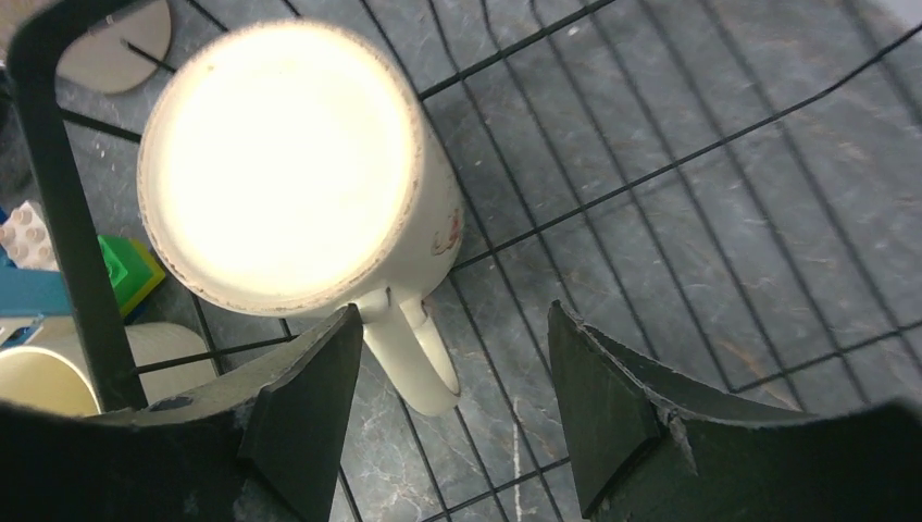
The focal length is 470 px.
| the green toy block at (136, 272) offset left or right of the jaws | Left by 19.2 cm. |
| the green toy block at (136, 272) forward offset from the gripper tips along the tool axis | 9.0 cm. |
